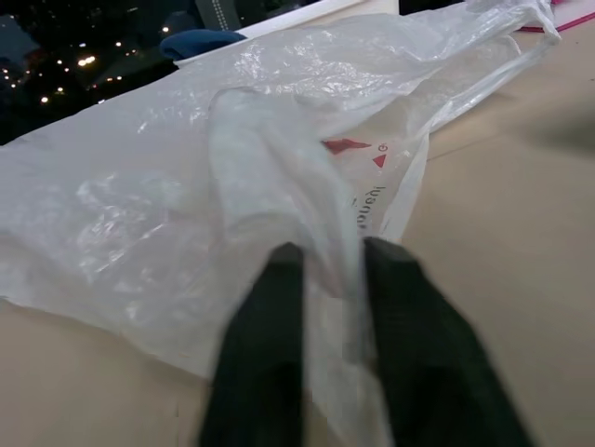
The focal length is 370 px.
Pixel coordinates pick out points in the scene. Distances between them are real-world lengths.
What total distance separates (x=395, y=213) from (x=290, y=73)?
0.332 feet

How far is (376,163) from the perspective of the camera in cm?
21.9

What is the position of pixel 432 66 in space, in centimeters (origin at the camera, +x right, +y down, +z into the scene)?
(8.0, -9.4, 21.5)

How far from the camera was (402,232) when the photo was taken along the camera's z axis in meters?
0.173

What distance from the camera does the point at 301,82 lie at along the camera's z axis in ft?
0.694

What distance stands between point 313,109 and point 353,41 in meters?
0.067

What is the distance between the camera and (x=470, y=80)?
0.265 metres

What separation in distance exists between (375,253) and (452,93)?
0.776 feet

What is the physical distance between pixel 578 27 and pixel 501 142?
0.256 m

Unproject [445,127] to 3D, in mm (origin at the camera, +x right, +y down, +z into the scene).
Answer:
(118, -78, 291)

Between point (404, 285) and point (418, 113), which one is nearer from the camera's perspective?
point (404, 285)

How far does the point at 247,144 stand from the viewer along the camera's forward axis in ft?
0.385

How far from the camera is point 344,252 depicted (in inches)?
3.33

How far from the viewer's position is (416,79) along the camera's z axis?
0.703 ft

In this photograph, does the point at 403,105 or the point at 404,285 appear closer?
the point at 404,285

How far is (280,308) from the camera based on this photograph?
0.068 m

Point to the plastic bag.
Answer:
[363, 199]

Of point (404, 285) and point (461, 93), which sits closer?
point (404, 285)
